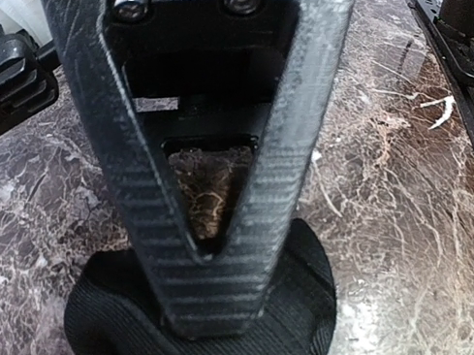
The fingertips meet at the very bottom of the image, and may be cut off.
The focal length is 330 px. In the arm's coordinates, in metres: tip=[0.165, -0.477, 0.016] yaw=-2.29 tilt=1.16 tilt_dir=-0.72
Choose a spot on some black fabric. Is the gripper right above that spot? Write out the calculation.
Black fabric: at (118, 334)
Spot straight below the gripper: (224, 349)
Error right in the picture ≈ -0.022 m
Error up in the picture ≈ -0.006 m (measured in the arm's xy plane; from this camera angle, the point appears above the landing spot)
Picture right, in the arm's axes = (cos(yaw), sin(yaw)) = (cos(-2.29), sin(-2.29)) = (-0.659, -0.752)
Picture up, in the arm's axes = (-sin(yaw), cos(yaw)) = (0.752, -0.659)
Move = error right × picture right + error up × picture up = -0.022 × (-0.659, -0.752) + (-0.006) × (0.752, -0.659) = (0.010, 0.020) m
Target = tip + move = (0.165, -0.477) + (0.010, 0.020) = (0.175, -0.457) m
Distance to move = √(0.010² + 0.020²) = 0.022 m
Lined up (within 0.02 m)? 0.022 ≥ 0.02, so no
